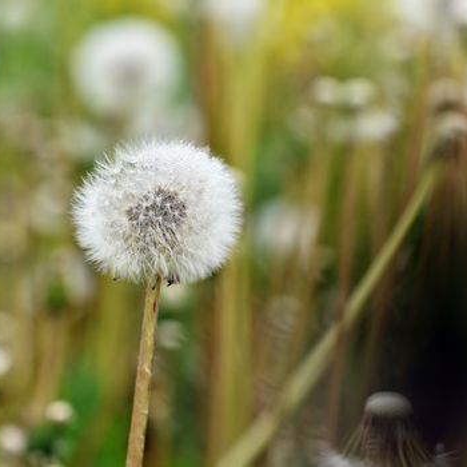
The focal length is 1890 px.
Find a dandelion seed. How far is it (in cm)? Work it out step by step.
Location: (158, 212)
Edge pixels: (75, 219), (240, 207)
Size in pixels = √((240 - 75)² + (219 - 207)²) = 165 px
True size ≈ 4.5 cm
Distance from the camera = focal length · true size / size in pixels = 1890 · 4.5 / 165 = 51.5 cm
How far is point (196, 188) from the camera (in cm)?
51.4
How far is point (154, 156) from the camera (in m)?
0.520
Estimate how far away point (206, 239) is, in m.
0.510
